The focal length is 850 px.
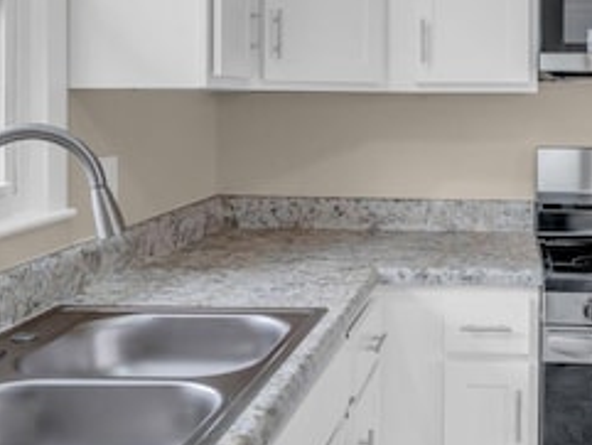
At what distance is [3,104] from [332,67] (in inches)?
35.1

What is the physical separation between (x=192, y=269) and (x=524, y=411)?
0.93 meters

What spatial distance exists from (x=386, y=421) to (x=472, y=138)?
0.98 m

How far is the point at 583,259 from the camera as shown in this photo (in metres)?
2.36

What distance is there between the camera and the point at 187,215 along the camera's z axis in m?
2.73

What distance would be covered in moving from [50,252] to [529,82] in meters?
1.33

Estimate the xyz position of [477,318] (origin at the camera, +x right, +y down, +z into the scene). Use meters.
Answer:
(0.48, 0.25, 2.25)

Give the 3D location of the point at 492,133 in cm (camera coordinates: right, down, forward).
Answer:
(65, -29, 277)

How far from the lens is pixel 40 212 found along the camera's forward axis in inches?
80.5

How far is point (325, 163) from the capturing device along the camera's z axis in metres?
2.92

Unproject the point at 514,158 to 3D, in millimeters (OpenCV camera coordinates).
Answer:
(720, -205, 2760)

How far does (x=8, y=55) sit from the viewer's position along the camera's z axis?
1.95m

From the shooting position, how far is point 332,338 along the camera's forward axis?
1.72 meters

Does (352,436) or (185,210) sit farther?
(185,210)

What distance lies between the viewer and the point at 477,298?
2244 millimetres

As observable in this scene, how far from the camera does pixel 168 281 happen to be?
7.12 feet

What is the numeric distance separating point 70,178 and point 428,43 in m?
1.04

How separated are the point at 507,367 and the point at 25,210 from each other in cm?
121

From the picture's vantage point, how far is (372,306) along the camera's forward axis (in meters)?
2.23
